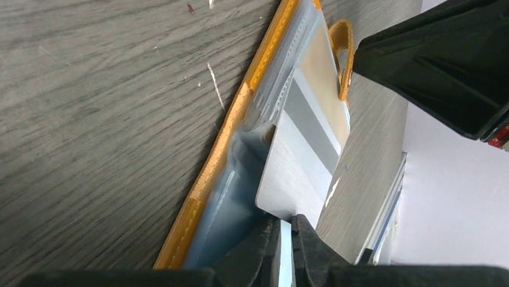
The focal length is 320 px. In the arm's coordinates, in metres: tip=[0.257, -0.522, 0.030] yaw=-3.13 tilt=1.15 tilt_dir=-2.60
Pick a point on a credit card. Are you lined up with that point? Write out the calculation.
Credit card: at (301, 146)
Where the gripper would land if lowered vertically: (267, 212)
Offset right in the image: about 0.008 m
Offset up in the image: about 0.032 m
Image right, in the arm's axes = (cos(yaw), sin(yaw)) = (cos(-3.13), sin(-3.13)) = (-1.000, -0.012)
Image up, in the arm's axes = (-sin(yaw), cos(yaw)) = (0.012, -1.000)
Move = offset right * image right + offset up * image up = 0.008 * (-1.000, -0.012) + 0.032 * (0.012, -1.000) = (-0.008, -0.032) m
Goal = tip + move = (0.257, -0.522) + (-0.008, -0.032) = (0.249, -0.554) m
Distance to move = sqrt((-0.008)^2 + (-0.032)^2) = 0.033 m
Lined up (within 0.02 m)? 0.033 >= 0.02, so no
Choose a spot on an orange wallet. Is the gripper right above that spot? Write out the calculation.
Orange wallet: at (219, 153)
Where the gripper would land if lowered vertically: (267, 212)
Offset right in the image: about -0.034 m
Offset up in the image: about 0.039 m
Image right, in the arm's axes = (cos(yaw), sin(yaw)) = (cos(-3.13), sin(-3.13)) = (-1.000, -0.012)
Image up, in the arm's axes = (-sin(yaw), cos(yaw)) = (0.012, -1.000)
Move = offset right * image right + offset up * image up = -0.034 * (-1.000, -0.012) + 0.039 * (0.012, -1.000) = (0.034, -0.039) m
Goal = tip + move = (0.257, -0.522) + (0.034, -0.039) = (0.291, -0.561) m
Distance to move = sqrt(0.034^2 + (-0.039)^2) = 0.052 m
Lined up (within 0.02 m)? 0.052 >= 0.02, so no
